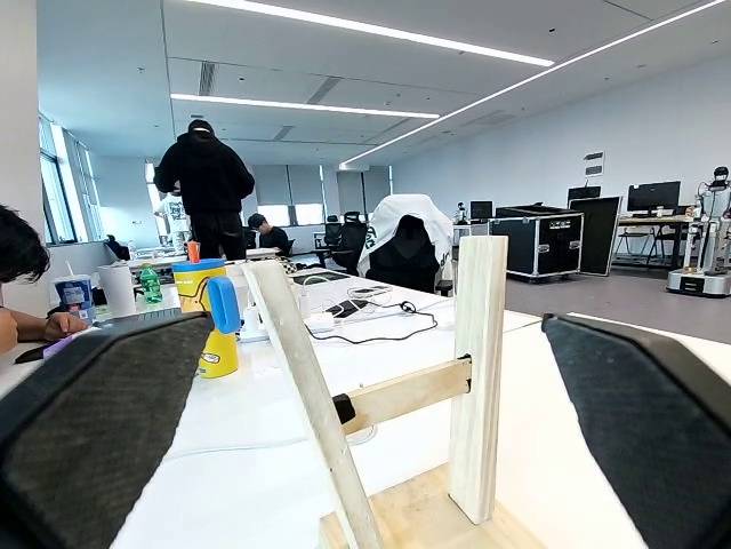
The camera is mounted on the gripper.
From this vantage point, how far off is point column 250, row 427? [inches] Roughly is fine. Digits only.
18
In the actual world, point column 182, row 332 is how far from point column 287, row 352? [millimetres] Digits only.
121
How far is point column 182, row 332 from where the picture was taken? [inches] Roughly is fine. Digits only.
3
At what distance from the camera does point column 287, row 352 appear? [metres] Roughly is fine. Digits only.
0.20
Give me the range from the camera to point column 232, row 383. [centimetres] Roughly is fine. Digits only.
59
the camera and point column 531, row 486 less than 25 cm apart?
No
